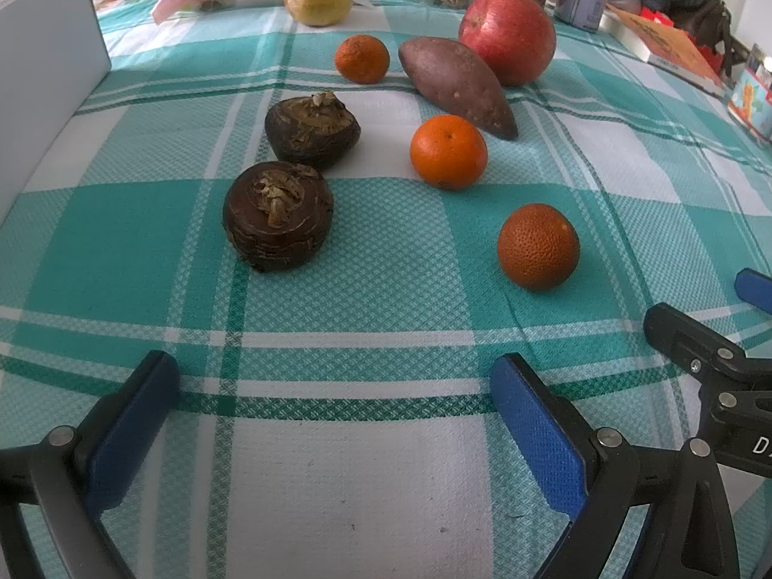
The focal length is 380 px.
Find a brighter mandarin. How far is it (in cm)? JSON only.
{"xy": [447, 151], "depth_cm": 14.1}
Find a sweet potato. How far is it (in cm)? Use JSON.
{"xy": [457, 85], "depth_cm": 17.3}
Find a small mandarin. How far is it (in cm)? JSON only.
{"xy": [362, 57], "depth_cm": 19.5}
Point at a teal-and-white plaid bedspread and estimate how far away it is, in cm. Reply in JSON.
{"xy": [349, 487], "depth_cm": 9.0}
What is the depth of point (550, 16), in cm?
34.6
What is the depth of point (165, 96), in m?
0.209
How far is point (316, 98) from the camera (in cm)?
15.0
